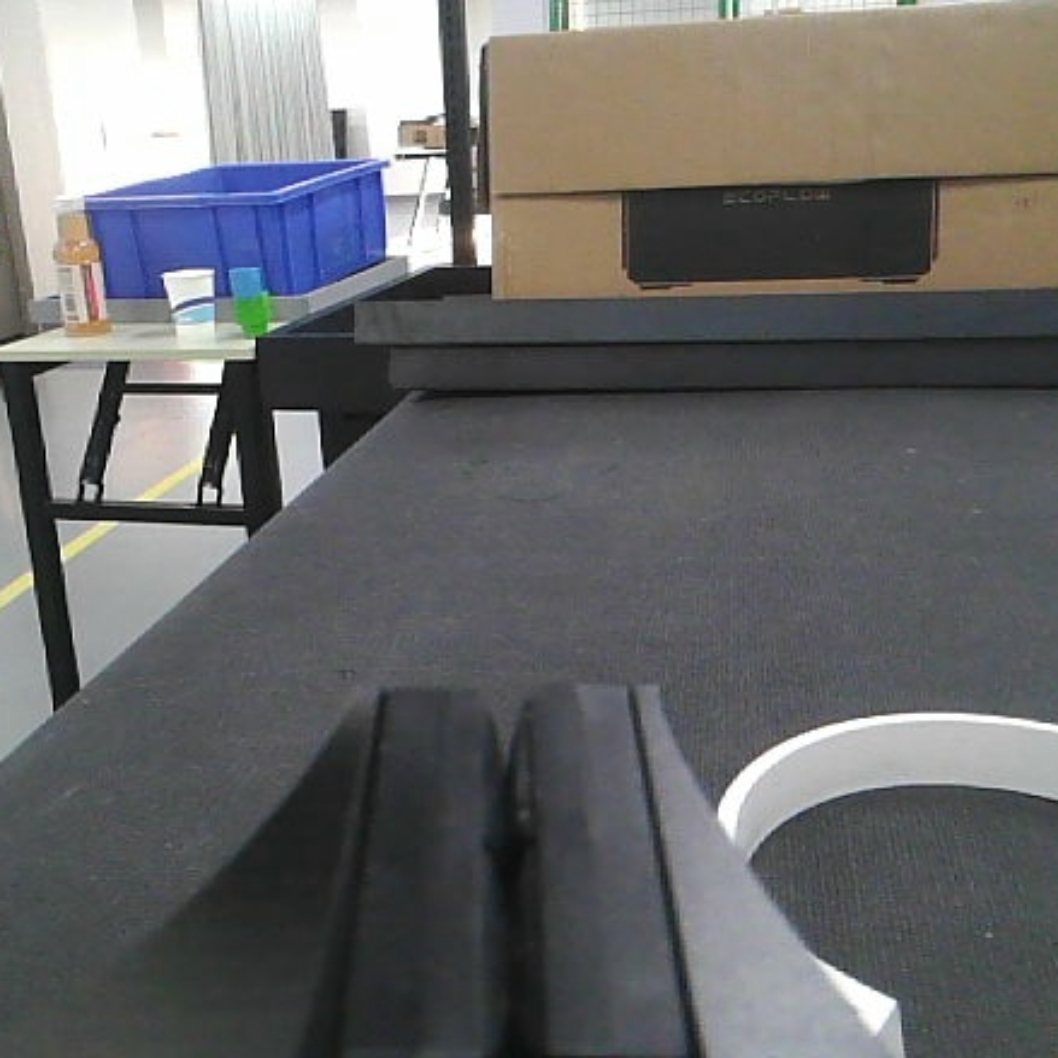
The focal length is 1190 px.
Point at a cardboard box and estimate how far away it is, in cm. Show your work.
Location: (866, 148)
Edges: (790, 15), (797, 290)
Apparent size = √((797 − 790)² + (290 − 15)²) = 275 px
True size ≈ 22.2 cm
Distance = focal length × true size / apparent size = 1190 × 22.2 / 275 = 96.1 cm
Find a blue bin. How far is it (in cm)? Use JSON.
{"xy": [300, 220], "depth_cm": 175.0}
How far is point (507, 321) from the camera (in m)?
1.019
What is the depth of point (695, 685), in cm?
50.9
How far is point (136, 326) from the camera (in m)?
1.744
